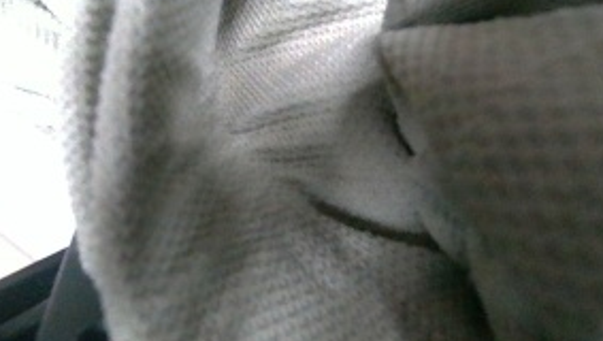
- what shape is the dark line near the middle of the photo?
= a thin, shallow curve
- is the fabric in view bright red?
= No, the fabric is a pale grey-beige.
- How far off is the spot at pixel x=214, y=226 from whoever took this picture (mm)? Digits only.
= 68
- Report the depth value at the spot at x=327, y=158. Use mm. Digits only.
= 80
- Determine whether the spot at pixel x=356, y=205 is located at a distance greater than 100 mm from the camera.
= No
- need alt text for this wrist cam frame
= Blurry close-up of pale, textured fabric with folds and a few dark creases.
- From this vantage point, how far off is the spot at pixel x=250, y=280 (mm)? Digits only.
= 65
